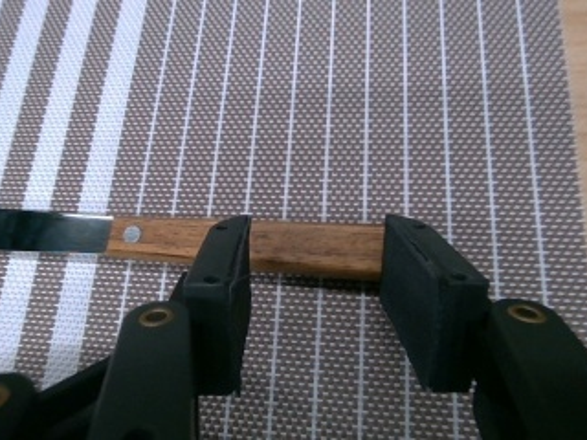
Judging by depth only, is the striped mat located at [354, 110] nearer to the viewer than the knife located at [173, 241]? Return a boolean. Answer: false
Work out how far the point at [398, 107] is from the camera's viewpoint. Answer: Close to 13.6 cm.
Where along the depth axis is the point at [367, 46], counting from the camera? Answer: Around 14.3 cm.
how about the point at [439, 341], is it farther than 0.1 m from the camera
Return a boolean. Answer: false
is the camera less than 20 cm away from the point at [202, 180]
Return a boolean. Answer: true
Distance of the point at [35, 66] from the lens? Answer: Around 15.9 cm.
